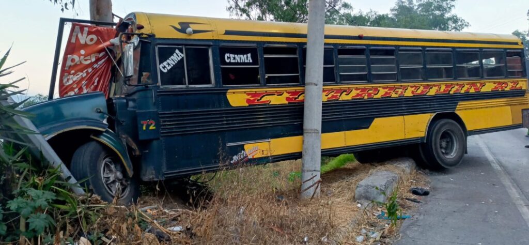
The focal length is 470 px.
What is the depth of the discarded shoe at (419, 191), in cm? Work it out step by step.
Edges: (410, 191), (429, 191)
True size across the view ≈ 32.9 cm
Size in the image = 429 - 410 = 19 px
Depth = focal length * true size / size in the image = 470 * 32.9 / 19 = 813.8 cm
